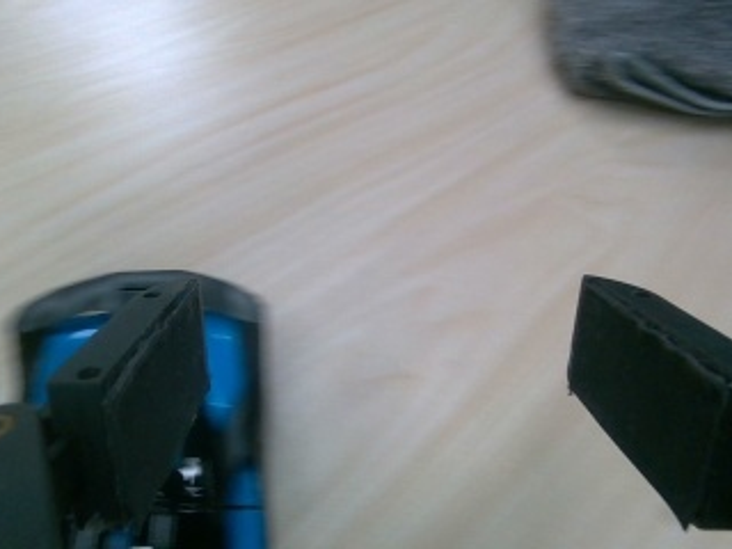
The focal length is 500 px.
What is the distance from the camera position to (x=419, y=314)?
0.19 m

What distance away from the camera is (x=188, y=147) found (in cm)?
20.8

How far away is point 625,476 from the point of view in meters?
0.17

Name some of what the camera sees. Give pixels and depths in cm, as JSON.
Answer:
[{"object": "sock", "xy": [689, 53], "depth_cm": 26.7}, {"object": "car", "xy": [232, 353], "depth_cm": 12.9}]

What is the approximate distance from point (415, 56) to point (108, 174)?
16.6 centimetres

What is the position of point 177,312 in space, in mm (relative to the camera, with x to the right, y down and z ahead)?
(-32, 6, 82)

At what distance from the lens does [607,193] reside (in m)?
0.24

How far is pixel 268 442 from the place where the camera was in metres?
0.16

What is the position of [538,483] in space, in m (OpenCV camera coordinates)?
(0.057, 0.070, 0.168)

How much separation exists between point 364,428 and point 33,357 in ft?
0.33

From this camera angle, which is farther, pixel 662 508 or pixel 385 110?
pixel 385 110

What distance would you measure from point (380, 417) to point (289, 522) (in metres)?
0.04

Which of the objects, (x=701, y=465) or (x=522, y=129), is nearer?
(x=701, y=465)

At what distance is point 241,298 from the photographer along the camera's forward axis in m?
0.15

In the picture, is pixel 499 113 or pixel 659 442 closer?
pixel 659 442

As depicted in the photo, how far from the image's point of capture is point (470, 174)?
0.23 meters

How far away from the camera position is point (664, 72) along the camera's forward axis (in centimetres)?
26.7

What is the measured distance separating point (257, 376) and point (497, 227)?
12.9cm
